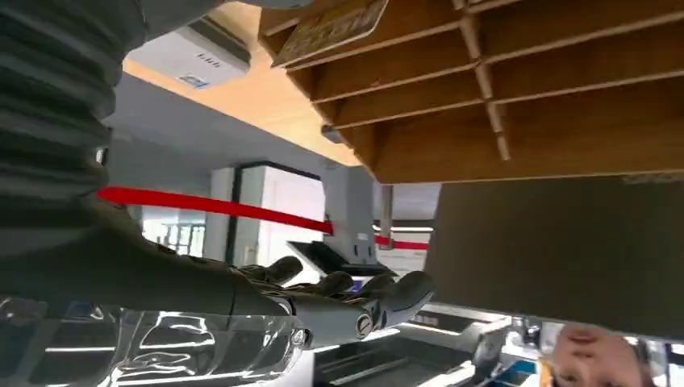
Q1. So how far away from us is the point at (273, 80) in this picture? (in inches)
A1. ~16.1 in

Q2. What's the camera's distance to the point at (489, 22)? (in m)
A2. ~0.168 m

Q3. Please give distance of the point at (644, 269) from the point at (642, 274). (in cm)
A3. ~0.4 cm

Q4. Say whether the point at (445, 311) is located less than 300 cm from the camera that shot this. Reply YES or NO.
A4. NO

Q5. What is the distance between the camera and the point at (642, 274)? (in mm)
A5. ~227 mm

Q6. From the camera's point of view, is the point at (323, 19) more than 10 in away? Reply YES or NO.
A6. NO

